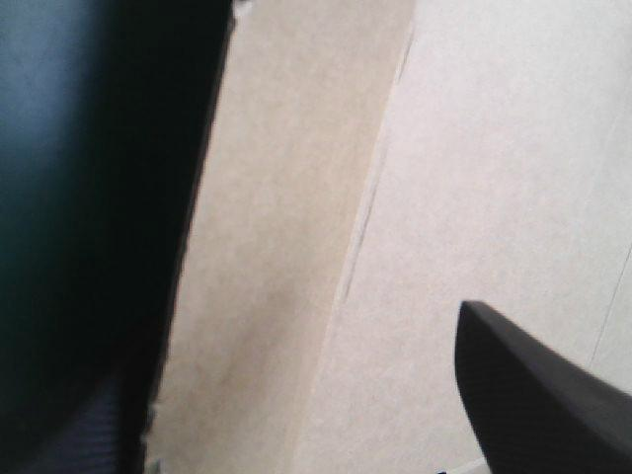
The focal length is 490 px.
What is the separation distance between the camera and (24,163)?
11.2 centimetres

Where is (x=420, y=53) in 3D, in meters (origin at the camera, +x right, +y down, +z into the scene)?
(0.039, -0.058, 0.178)

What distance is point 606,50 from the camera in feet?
0.850

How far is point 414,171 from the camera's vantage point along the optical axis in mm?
193

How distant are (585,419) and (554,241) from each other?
23.4cm

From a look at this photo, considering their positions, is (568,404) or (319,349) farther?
(319,349)

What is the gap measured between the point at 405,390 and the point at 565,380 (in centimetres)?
16.2

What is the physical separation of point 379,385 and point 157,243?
0.131 metres

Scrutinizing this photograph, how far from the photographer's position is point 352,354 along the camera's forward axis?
20.2 cm

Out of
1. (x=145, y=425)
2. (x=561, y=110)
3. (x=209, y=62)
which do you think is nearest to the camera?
(x=145, y=425)

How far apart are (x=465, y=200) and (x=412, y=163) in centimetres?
4.3

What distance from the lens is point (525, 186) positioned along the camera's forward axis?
9.70 inches

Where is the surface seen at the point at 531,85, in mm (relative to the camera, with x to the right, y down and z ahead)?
(100, -58, 225)

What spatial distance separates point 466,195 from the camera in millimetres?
218

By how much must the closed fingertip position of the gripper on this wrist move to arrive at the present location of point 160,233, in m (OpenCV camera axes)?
(-0.043, -0.026, 0.014)

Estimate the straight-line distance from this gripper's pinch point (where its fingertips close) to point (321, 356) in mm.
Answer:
74

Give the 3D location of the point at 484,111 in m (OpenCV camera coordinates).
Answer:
(0.074, -0.043, 0.210)

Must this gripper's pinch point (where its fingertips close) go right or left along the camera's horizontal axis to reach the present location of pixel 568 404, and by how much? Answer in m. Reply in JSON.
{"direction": "right", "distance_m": 0.037}

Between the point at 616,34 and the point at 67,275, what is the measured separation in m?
0.284

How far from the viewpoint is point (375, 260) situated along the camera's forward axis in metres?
0.194

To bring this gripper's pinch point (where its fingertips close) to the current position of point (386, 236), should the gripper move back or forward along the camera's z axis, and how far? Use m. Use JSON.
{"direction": "forward", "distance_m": 0.074}

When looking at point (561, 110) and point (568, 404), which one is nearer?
point (568, 404)

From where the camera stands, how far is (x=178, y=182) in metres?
0.133

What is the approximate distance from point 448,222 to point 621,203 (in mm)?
180

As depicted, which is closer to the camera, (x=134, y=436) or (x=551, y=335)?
(x=134, y=436)

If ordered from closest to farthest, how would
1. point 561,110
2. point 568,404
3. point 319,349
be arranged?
point 568,404
point 319,349
point 561,110

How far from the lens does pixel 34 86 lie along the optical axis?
0.360ft
